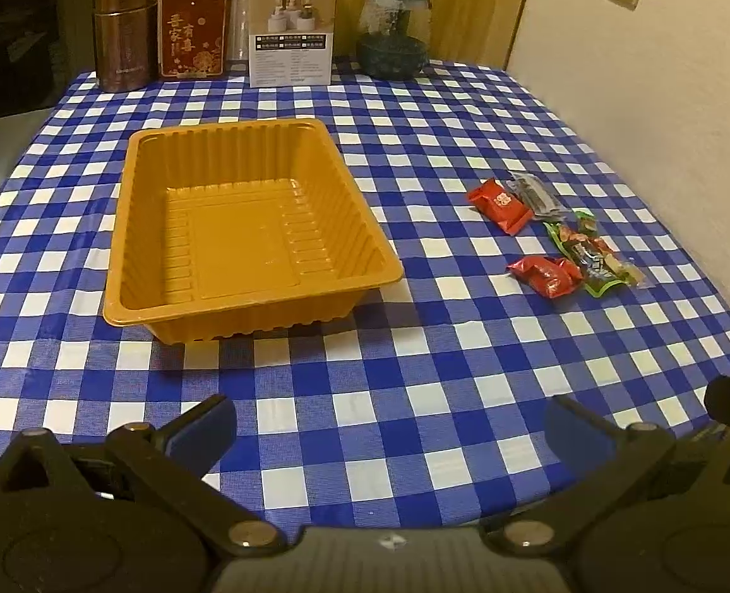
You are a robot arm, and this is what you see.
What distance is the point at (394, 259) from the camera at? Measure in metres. Approximately 0.350m
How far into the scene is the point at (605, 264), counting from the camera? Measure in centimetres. Approximately 45.3cm
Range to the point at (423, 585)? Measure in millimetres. Approximately 51mm
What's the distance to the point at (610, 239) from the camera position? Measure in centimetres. Approximately 51.2cm
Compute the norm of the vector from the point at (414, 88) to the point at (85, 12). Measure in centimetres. Approximately 76.0cm
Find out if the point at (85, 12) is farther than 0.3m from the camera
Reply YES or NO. YES
